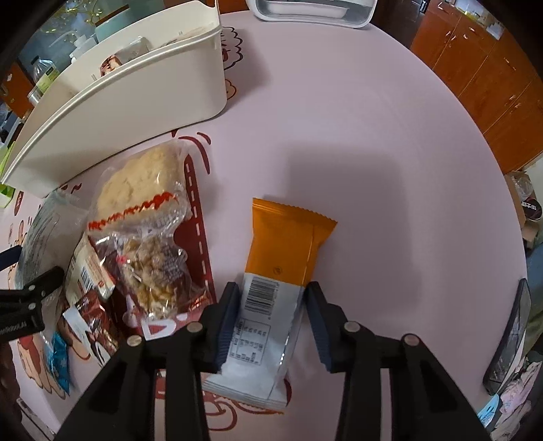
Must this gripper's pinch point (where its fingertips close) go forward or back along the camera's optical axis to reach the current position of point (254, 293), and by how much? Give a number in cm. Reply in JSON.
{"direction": "back", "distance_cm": 2.0}

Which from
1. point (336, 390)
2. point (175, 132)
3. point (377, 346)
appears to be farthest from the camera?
point (175, 132)

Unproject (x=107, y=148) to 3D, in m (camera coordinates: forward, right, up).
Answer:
(0.141, -0.160, 0.082)

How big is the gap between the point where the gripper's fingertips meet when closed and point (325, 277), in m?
0.035

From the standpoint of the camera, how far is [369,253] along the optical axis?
0.134m

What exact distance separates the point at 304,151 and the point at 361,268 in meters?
0.098

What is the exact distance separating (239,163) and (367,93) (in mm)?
174

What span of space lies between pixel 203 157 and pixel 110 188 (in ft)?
0.261

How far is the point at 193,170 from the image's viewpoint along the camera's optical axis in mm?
149

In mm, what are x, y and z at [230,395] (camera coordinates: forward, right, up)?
(96, -25, -98)

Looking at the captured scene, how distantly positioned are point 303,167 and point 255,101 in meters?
0.089

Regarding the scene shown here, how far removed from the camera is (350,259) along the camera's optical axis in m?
0.133

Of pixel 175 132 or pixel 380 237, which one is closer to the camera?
pixel 380 237

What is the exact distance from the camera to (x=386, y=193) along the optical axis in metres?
0.146

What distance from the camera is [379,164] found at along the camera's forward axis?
153 mm

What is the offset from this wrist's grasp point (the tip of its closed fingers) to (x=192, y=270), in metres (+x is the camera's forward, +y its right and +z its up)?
(0.001, -0.054, 0.012)

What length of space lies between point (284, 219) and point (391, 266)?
87 millimetres

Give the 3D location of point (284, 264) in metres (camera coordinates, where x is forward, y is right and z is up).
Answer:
(0.112, 0.007, -0.017)

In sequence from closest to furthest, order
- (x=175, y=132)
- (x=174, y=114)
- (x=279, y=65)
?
(x=174, y=114) → (x=175, y=132) → (x=279, y=65)

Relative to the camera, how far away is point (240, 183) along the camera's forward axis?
147 millimetres

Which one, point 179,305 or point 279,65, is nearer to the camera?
point 179,305

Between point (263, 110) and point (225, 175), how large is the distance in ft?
0.254

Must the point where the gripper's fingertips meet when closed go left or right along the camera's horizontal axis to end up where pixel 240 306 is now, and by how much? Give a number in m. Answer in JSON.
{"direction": "left", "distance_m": 0.019}

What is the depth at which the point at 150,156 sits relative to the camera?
120 millimetres

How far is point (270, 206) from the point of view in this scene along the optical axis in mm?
120

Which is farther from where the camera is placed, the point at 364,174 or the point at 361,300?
the point at 364,174

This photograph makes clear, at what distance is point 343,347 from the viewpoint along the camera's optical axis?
0.068 meters
